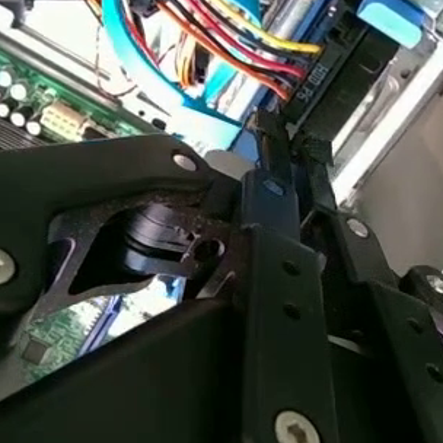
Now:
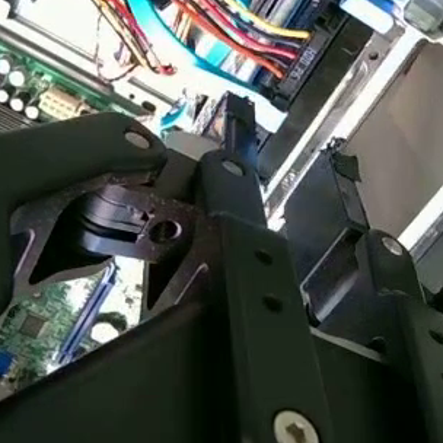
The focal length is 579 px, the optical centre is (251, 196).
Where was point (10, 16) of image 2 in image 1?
[14, 26]
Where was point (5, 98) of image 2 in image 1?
[5, 112]
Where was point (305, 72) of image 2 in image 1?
[315, 92]
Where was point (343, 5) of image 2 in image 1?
[361, 14]
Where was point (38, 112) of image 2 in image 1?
[40, 128]
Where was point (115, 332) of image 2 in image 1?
hidden
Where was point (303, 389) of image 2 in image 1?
on the gripper
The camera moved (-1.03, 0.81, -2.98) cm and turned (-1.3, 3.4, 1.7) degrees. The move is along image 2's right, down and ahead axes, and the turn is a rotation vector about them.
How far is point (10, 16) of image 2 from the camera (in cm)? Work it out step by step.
Match in image 1: (14, 26)
Lens distortion: small
With the camera's turn undone = (14, 26) rotated by (1.3, -3.4, -1.7) degrees = (-34, 15)
Disparity in x = -34 − 10 = -44 px
Pixels from centre = -34 − 251 = -285 px
Depth = (focal length × move right − pixels from centre × move ahead) / disparity = (579 × (-1.03) − (-285) × (-2.98)) / (-44) = (-596.37 − 849.3) / (-44) = -1445.67 / (-44) = 32.9 cm
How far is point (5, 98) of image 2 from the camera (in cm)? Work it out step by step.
Match in image 1: (5, 112)
Lens distortion: small
With the camera's turn undone = (5, 112) rotated by (1.3, -3.4, -1.7) degrees = (-40, 104)
Disparity in x = -40 − 5 = -45 px
Pixels from centre = -40 − 251 = -291 px
Depth = (focal length × move right − pixels from centre × move ahead) / disparity = (579 × (-1.03) − (-291) × (-2.98)) / (-45) = (-596.37 − 867.18) / (-45) = -1463.55 / (-45) = 32.5 cm
